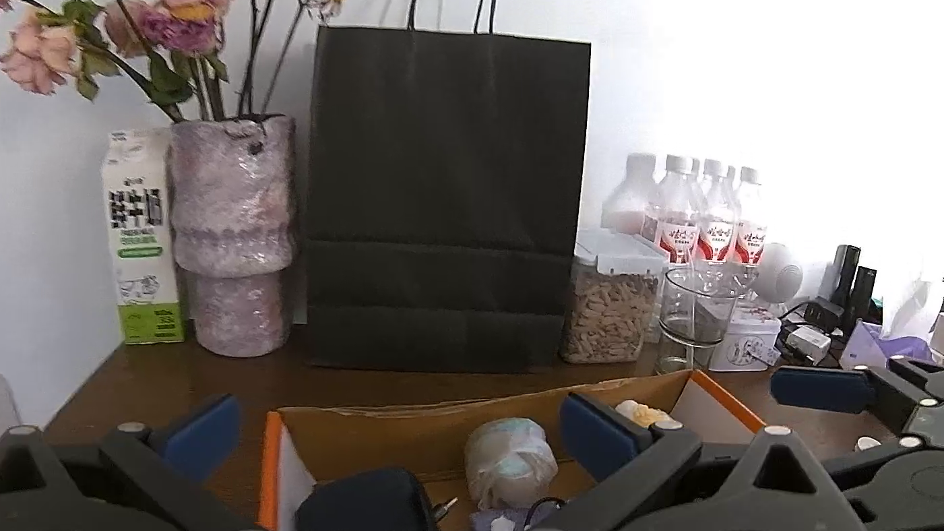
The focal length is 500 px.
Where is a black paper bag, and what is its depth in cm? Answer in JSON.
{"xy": [447, 145], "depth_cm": 44.3}
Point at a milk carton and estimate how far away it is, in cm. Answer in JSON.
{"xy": [133, 169], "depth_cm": 45.3}
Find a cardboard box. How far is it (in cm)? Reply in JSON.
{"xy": [309, 446], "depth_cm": 31.5}
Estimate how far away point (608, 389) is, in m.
0.345
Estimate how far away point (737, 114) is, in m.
0.522
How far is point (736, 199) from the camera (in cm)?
53.5
